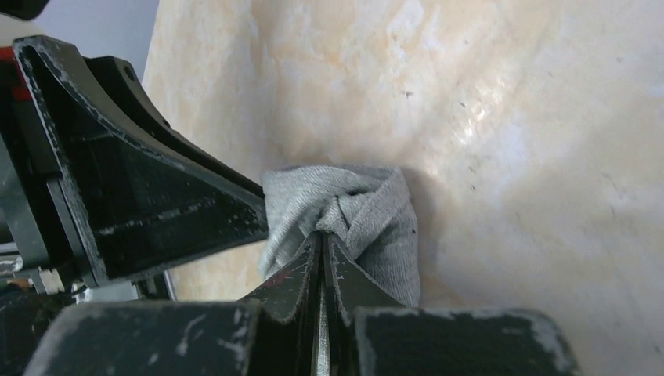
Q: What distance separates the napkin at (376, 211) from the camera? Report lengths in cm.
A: ~12.4 cm
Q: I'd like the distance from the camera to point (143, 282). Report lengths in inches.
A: ~14.7 in
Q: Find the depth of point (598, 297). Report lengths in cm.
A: ~8.9 cm
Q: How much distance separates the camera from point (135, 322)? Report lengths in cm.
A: ~3.2 cm
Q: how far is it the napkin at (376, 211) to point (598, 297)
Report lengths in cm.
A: ~6.8 cm
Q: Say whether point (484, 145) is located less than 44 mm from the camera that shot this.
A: no
